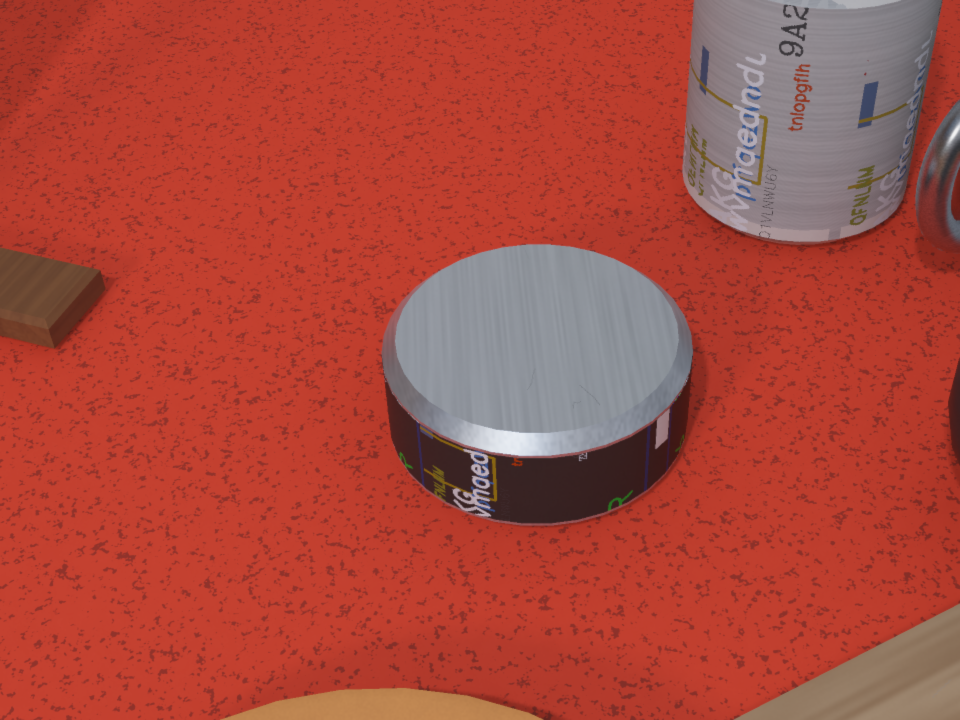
Input: What depth would a depth sensor at the camera report for the can at (537, 384)?
Output: Approximately 38.1 centimetres.
Input: How far into the scene is the point at (322, 447), counting from the camera?
Output: Around 41.6 centimetres.
Input: i need the depth for the point at (609, 302)
Output: 40.4 centimetres.
Input: So how far is the point at (682, 371) from the can at (537, 384)?
Output: Approximately 3.9 centimetres.
Input: Give me the range from the camera to the point at (510, 520).
Output: It's 38.6 centimetres away.
Input: Find the distance between the point at (715, 16) and the camera.
Output: That's 43.5 centimetres.
Input: Say which is nearer to the lens: the point at (113, 221) or the point at (596, 417).
Output: Looks like the point at (596, 417).
Input: Range to the point at (682, 371)?
Output: That's 38.6 centimetres.
